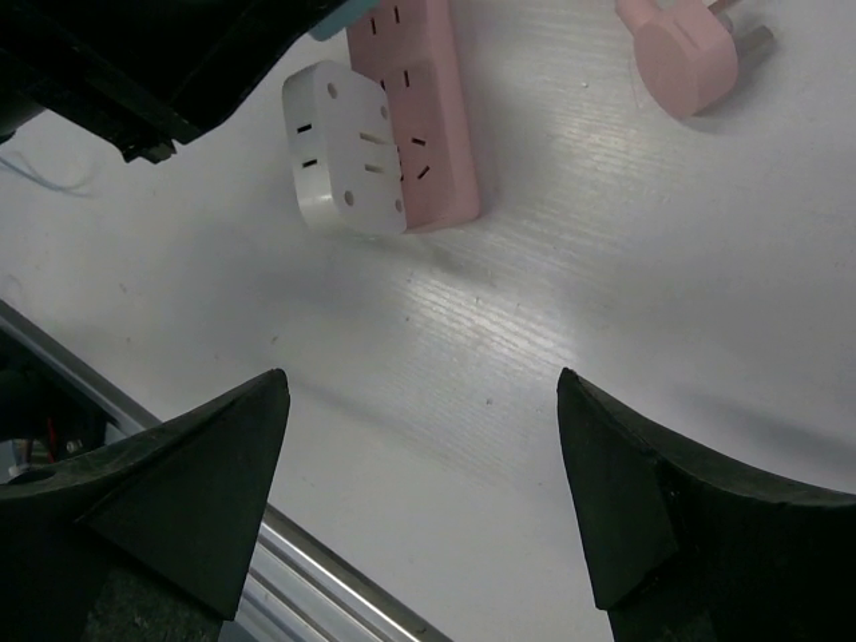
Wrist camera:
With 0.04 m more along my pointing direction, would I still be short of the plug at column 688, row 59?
Yes.
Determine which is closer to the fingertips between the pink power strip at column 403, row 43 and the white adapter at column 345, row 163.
white adapter
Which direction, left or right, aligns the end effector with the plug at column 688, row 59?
right
